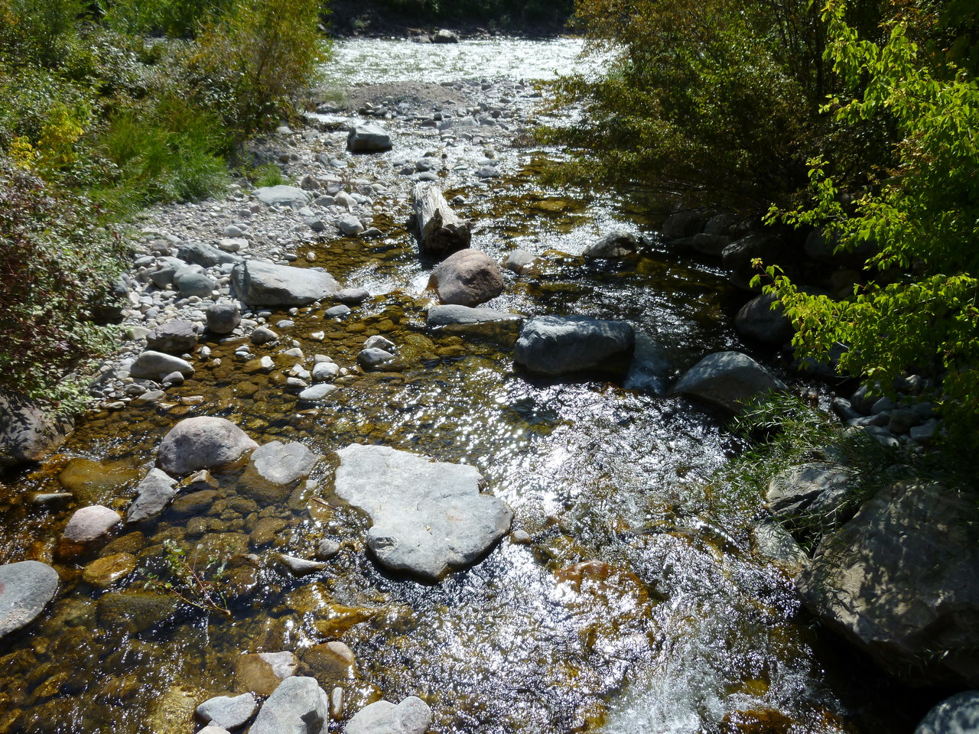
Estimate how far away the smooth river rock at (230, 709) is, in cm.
347.6
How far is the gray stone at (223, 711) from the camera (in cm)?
347.6
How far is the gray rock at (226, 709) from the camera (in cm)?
347.6
